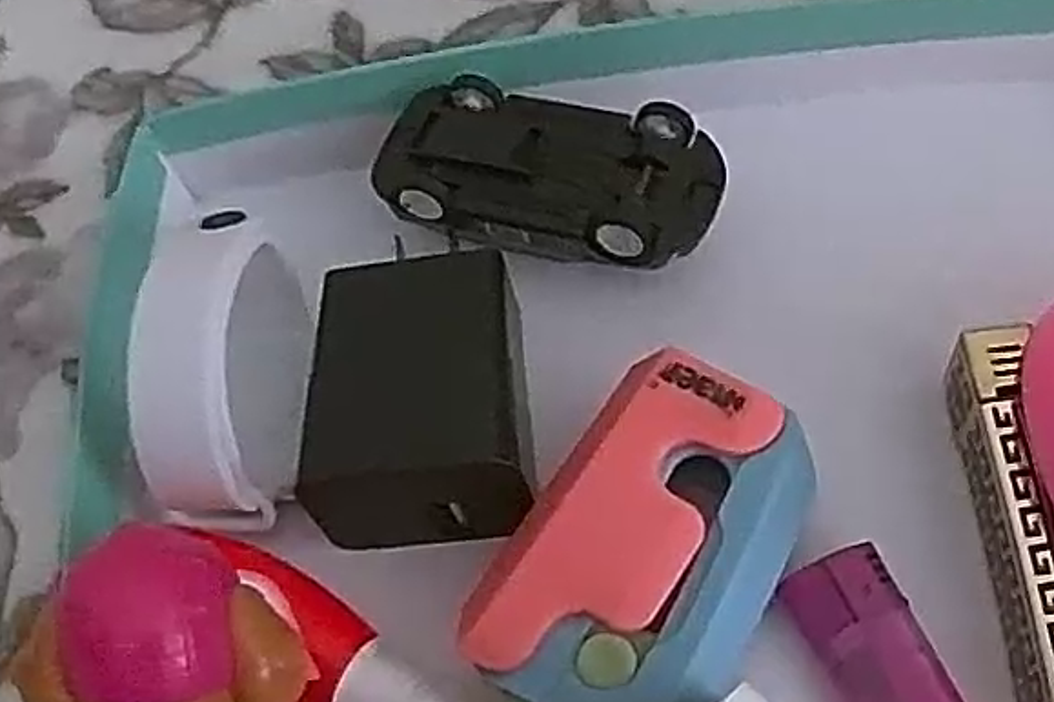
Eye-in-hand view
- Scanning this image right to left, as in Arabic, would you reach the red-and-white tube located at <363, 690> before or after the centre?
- After.
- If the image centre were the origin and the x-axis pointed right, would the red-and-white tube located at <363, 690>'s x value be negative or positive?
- Negative.
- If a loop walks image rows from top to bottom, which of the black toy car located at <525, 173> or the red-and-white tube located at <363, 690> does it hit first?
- The black toy car.
